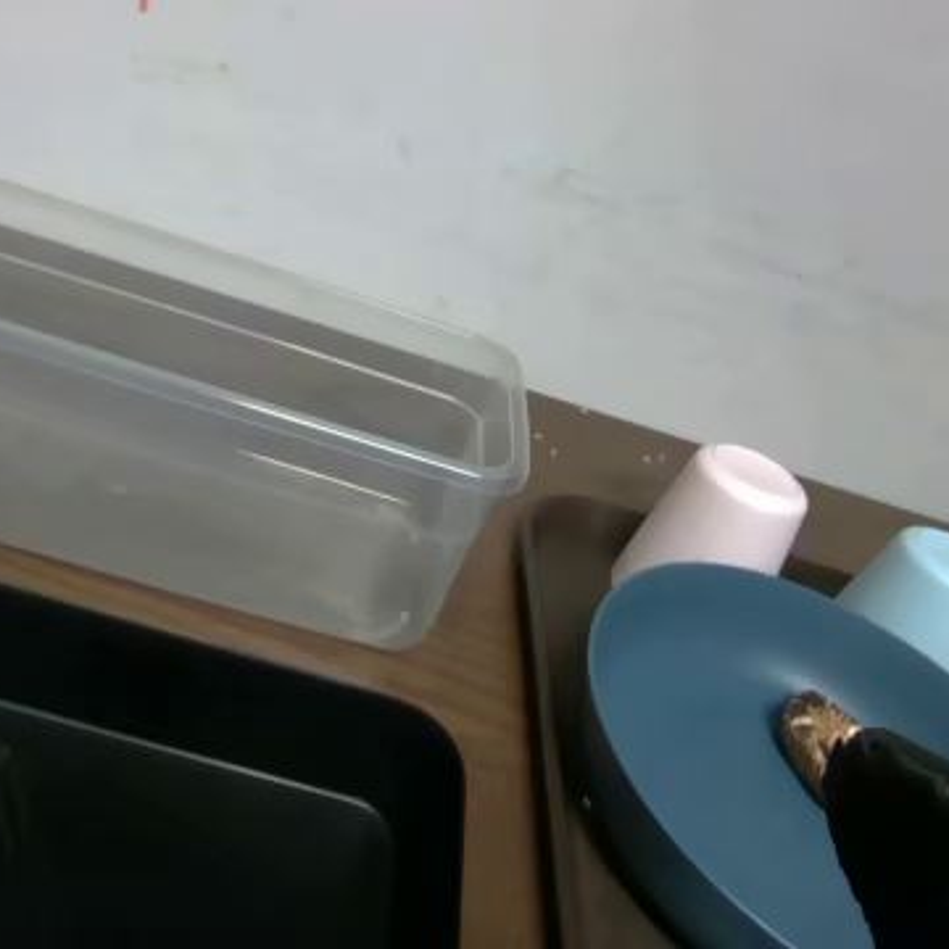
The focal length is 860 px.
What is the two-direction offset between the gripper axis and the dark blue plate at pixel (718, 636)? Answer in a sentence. It's 132 millimeters to the right and 163 millimeters down in the gripper's frame.
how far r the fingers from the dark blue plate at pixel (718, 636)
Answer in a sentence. The gap from the gripper tips to the dark blue plate is around 322 millimeters.
